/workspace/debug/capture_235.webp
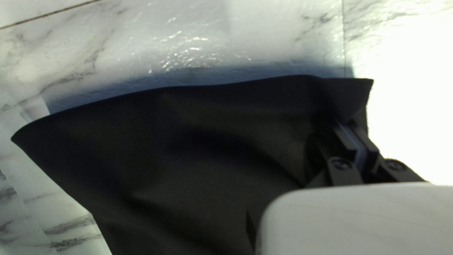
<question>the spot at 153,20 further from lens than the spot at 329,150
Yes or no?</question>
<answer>yes</answer>
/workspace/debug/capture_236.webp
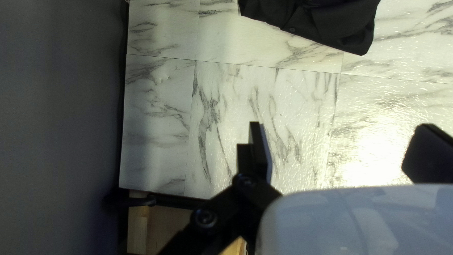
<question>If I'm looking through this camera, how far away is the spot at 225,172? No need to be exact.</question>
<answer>578 millimeters</answer>
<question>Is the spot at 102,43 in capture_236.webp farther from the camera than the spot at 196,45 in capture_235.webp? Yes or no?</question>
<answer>yes</answer>
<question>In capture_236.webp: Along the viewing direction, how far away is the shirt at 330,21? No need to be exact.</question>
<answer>490 millimeters</answer>
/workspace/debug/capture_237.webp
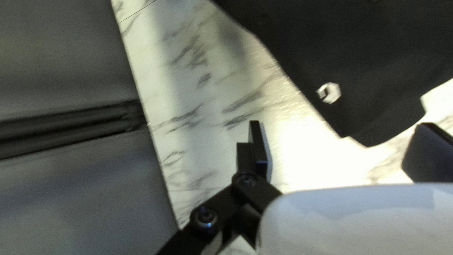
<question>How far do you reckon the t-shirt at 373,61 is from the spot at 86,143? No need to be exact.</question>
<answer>383 millimeters</answer>
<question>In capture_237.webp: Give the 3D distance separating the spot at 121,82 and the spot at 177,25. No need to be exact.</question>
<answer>145 millimeters</answer>
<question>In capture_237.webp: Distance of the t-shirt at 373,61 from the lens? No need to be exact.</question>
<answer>226 millimeters</answer>
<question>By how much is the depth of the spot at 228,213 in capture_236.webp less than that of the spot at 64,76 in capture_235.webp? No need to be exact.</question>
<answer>95 millimeters</answer>
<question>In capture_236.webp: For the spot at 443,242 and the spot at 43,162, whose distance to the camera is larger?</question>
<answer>the spot at 43,162</answer>
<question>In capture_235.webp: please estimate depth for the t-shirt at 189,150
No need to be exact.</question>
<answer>183 millimeters</answer>
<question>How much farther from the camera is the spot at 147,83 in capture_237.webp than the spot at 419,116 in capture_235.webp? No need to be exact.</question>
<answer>268 millimeters</answer>
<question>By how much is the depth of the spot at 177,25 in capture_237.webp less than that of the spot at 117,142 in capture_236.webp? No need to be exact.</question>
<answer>208 millimeters</answer>
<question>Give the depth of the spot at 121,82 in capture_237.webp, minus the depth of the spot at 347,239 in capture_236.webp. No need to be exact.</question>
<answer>378 millimeters</answer>
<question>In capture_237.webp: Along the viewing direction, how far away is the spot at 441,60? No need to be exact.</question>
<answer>210 millimeters</answer>
